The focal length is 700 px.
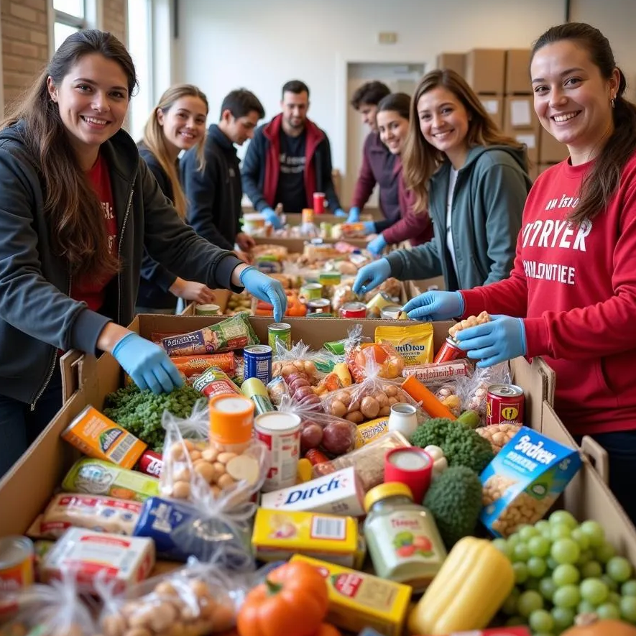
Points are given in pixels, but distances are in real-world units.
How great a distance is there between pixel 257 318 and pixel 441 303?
54 centimetres

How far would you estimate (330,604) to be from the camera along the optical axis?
0.97m

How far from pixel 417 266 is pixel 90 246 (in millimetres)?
1323

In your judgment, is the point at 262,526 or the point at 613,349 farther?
the point at 613,349

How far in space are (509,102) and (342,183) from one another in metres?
2.11

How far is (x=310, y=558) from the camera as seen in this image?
3.45 feet

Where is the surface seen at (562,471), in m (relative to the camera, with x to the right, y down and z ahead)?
(0.41, 0.26, 1.18)

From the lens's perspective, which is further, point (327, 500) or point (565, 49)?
point (565, 49)

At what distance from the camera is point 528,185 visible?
7.82 ft

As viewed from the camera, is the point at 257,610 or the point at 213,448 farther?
the point at 213,448

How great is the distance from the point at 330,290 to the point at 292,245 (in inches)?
49.1

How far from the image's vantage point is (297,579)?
93 cm

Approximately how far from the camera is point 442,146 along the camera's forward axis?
243 centimetres

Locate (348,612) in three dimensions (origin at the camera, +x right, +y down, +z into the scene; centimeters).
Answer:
(4, 40, 96)

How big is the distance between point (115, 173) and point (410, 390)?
954 mm

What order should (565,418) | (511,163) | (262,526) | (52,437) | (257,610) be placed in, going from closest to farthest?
(257,610), (262,526), (52,437), (565,418), (511,163)

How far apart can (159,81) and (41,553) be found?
7393 mm

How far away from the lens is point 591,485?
115 centimetres

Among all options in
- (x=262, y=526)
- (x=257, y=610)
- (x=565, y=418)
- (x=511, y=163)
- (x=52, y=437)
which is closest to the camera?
(x=257, y=610)

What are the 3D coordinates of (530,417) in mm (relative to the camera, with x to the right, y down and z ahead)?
(471, 219, 1539)

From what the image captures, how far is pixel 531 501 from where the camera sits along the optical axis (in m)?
1.16

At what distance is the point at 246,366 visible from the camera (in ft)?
5.62

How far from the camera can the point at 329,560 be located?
1.06 metres
